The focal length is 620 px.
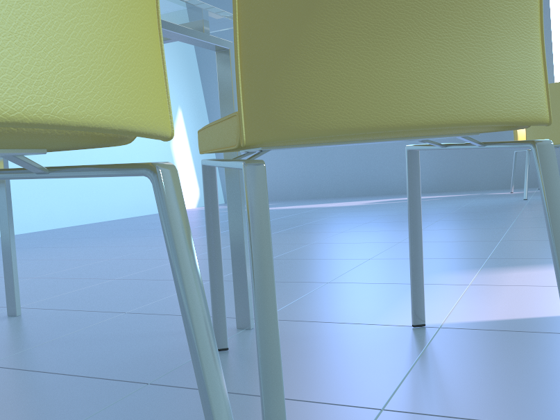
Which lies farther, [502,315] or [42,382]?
[502,315]

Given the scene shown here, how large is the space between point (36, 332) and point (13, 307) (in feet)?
0.69

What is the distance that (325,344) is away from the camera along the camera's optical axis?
106 centimetres

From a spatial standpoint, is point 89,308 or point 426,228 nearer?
point 89,308

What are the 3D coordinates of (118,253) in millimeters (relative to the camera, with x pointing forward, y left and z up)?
(2590, 686, -185)

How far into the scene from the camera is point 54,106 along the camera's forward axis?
0.32 metres

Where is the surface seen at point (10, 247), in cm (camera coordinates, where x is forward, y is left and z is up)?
(144, 64, -9)

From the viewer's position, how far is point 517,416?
2.38 feet

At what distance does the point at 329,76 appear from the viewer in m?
0.64

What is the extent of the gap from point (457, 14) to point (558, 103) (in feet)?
11.2

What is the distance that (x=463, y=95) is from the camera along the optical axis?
0.67 meters

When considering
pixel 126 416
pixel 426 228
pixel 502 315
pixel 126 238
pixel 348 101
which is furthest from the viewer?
pixel 126 238

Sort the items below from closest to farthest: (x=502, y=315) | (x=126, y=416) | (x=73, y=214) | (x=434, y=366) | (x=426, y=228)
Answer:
(x=126, y=416)
(x=434, y=366)
(x=502, y=315)
(x=426, y=228)
(x=73, y=214)

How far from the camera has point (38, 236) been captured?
3.82 m

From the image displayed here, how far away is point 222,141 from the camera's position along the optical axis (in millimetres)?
769

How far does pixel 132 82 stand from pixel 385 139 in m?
0.44

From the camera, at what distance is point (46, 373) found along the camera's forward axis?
1.00 meters

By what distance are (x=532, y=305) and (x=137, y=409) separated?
81cm

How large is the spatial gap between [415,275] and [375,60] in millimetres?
558

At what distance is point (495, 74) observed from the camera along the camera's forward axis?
68 cm

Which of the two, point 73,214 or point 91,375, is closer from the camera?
point 91,375

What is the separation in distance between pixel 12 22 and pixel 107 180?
4.75 meters

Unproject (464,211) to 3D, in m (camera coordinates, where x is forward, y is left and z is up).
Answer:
(3.44, -1.02, -0.01)
